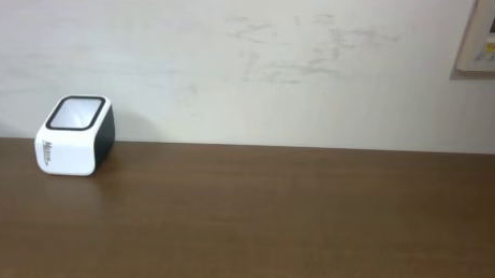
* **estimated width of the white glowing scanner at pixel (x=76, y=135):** 4.6 in.
